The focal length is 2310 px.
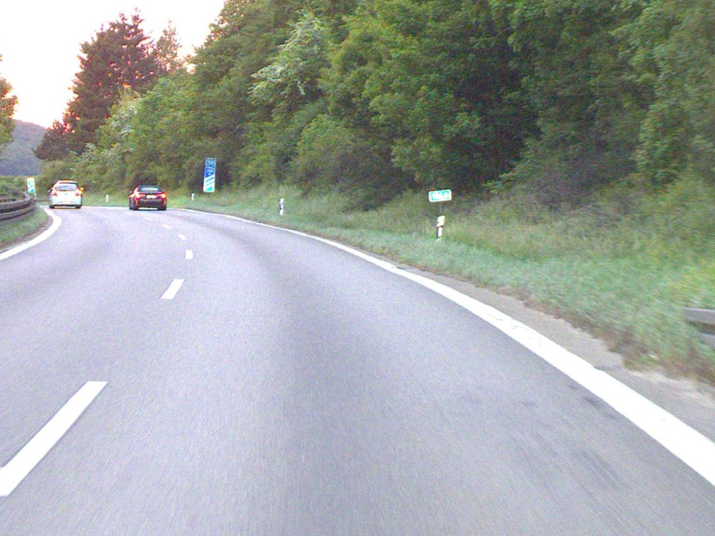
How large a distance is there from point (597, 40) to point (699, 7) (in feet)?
40.8

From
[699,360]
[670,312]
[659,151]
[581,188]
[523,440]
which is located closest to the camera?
[523,440]

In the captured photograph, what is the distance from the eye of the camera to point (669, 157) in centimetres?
4535

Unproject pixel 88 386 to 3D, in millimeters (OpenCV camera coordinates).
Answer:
(-2004, 873, 17235)

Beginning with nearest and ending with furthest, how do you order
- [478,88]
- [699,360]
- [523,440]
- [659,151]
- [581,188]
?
[523,440], [699,360], [659,151], [581,188], [478,88]

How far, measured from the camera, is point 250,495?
11.6 meters

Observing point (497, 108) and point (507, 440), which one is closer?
point (507, 440)

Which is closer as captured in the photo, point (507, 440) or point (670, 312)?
point (507, 440)

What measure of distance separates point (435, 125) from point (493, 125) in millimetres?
2997

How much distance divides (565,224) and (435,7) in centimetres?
2269

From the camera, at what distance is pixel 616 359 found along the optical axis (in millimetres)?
20302

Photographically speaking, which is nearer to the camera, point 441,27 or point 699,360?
point 699,360

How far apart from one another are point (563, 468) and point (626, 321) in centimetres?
987

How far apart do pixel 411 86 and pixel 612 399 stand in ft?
178

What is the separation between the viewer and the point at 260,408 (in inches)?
618

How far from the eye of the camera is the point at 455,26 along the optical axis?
67403mm

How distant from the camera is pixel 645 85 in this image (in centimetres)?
5287

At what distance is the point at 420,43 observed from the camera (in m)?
67.7

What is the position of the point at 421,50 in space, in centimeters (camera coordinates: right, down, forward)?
(187, -631, 6762)

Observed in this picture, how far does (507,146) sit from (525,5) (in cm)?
1160

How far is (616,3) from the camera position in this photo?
53.3 meters

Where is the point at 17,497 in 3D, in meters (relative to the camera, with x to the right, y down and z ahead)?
(-1.66, 1.11, 11.34)

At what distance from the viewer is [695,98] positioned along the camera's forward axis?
149 ft
